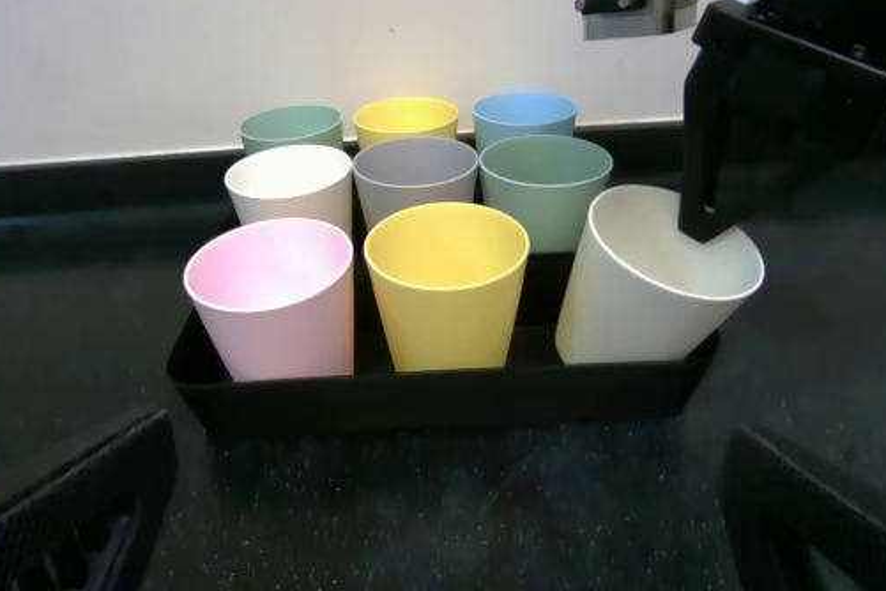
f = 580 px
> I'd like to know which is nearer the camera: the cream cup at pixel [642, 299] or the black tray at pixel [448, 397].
The cream cup is nearer.
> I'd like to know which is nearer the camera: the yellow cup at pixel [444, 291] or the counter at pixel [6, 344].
The yellow cup is nearer.
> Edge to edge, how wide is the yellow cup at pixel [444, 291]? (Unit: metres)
Around 0.070 m, I'd say.
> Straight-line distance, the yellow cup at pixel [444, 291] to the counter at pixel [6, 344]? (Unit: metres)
Roughly 0.314 m.
